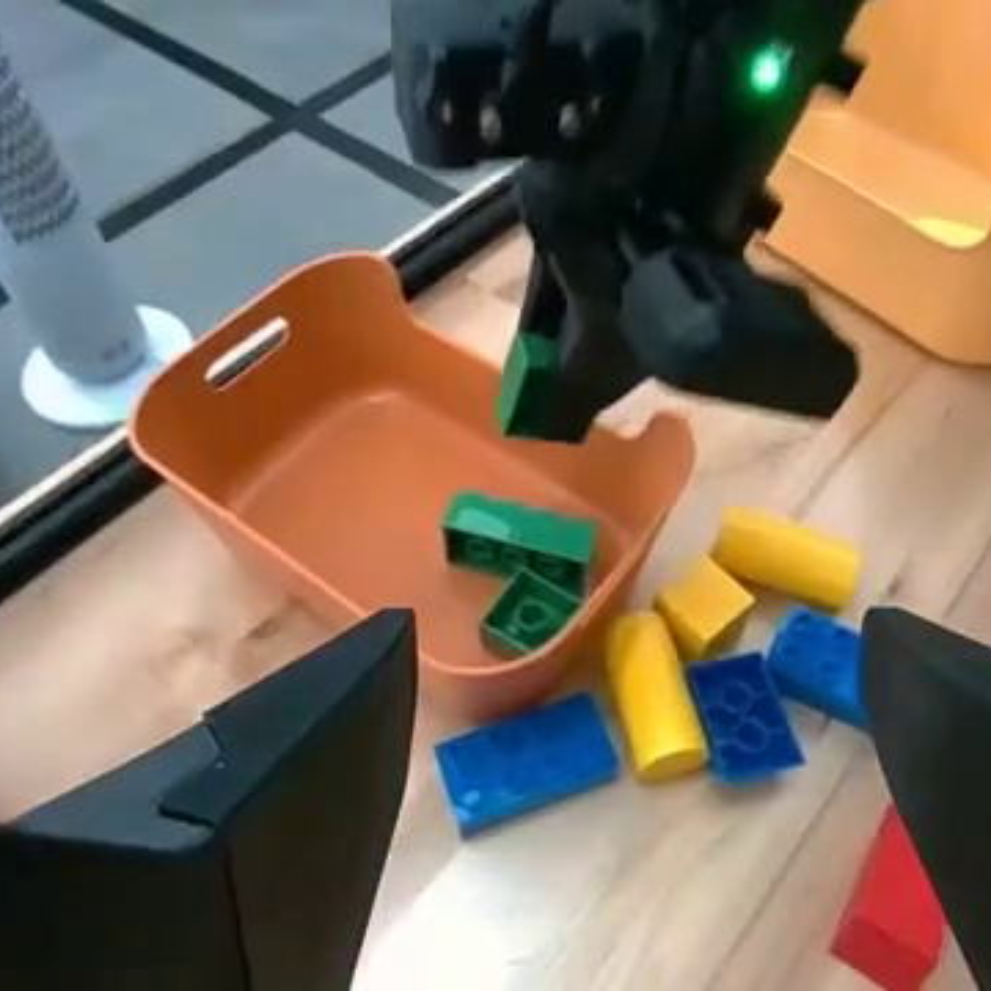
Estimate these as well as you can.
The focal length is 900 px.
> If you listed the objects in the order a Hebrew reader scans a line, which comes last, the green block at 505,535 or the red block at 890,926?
the green block
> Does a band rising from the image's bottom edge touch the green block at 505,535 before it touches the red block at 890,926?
no
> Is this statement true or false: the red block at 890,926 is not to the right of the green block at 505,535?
false
